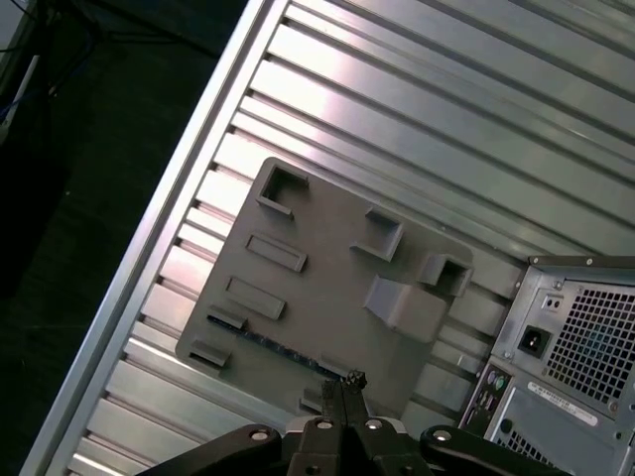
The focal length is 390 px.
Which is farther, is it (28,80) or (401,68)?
(28,80)

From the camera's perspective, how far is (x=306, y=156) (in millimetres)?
379

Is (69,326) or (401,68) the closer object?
(401,68)

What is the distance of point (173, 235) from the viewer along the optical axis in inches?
14.70

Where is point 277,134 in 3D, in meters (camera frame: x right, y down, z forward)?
(-0.037, -0.105, 0.380)

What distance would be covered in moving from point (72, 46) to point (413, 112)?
1249 mm

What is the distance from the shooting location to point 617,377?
0.789ft

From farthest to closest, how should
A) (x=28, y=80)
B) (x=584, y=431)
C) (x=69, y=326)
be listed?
(x=69, y=326) → (x=28, y=80) → (x=584, y=431)

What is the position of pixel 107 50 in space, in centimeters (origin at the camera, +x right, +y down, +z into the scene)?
(-64.3, -59.7, 120.0)

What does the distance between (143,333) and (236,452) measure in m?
0.308

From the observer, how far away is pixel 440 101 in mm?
382

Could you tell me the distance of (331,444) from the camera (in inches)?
3.99

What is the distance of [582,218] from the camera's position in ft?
1.248

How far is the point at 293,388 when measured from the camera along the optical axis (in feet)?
1.191

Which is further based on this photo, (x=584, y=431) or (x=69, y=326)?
(x=69, y=326)

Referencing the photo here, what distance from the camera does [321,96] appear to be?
0.381 meters

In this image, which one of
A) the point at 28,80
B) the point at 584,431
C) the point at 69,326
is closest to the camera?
the point at 584,431

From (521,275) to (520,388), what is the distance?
11.8 cm

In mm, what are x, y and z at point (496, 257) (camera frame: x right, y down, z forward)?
(175, 14, 380)

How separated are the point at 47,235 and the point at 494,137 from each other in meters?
1.272

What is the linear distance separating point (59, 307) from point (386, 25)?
122.6 cm

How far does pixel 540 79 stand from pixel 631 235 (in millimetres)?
177

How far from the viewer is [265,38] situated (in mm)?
381
